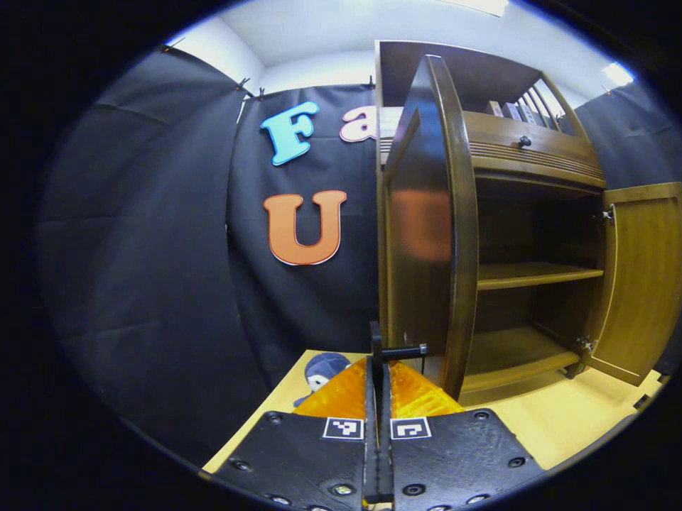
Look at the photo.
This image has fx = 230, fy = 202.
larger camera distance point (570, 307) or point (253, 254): Point (253, 254)
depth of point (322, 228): 0.774 m
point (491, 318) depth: 0.595 m
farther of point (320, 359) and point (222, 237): Point (222, 237)
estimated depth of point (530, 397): 0.296 m
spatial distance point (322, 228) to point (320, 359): 0.515 m
